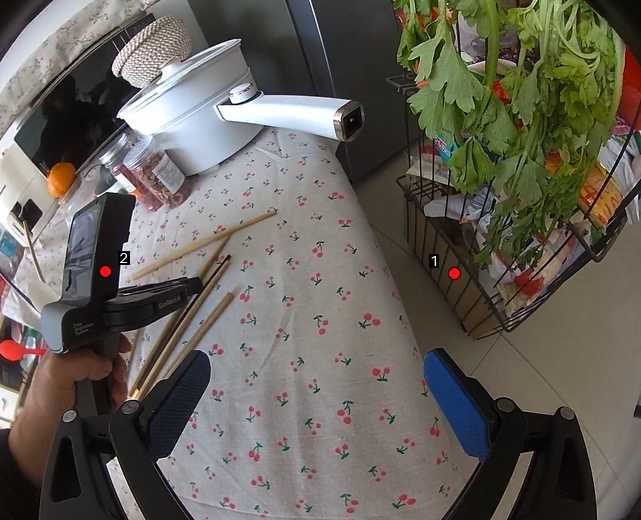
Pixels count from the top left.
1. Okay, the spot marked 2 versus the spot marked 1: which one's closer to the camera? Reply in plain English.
Of the spot marked 2 and the spot marked 1, the camera is closer to the spot marked 2.
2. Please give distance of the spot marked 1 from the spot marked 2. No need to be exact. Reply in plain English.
Going straight from the spot marked 1 to the spot marked 2 covers 43 cm.
